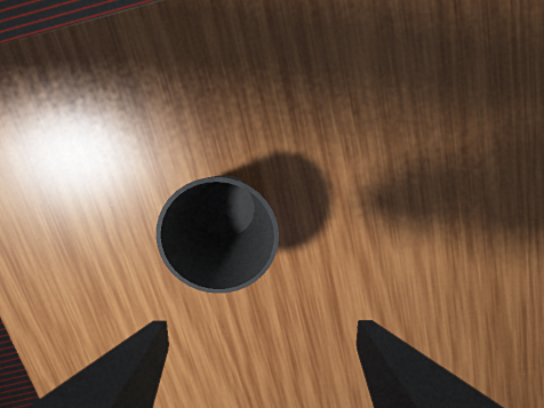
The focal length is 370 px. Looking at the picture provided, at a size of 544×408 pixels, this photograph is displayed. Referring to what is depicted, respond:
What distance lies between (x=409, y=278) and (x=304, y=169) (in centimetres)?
13.8

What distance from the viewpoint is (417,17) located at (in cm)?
28.4

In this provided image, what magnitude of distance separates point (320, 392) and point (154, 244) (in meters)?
0.216

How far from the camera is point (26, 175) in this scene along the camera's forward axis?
0.293m

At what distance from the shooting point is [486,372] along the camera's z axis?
0.364 m

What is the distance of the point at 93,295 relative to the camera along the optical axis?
32.2 centimetres

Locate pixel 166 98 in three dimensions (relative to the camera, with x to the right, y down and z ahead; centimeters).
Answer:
(-8.3, -8.1, 28.6)

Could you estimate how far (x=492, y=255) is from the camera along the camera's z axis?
33.5cm

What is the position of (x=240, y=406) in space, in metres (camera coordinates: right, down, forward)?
(-0.031, 0.200, 0.359)

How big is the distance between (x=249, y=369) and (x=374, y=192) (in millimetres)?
202

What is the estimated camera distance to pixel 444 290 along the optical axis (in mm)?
340

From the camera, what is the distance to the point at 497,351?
359 millimetres

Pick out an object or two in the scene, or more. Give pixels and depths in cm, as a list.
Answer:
- cup [217,234]: 31.1 cm

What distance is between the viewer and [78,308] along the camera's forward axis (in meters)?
0.324

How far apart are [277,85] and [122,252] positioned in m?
0.190
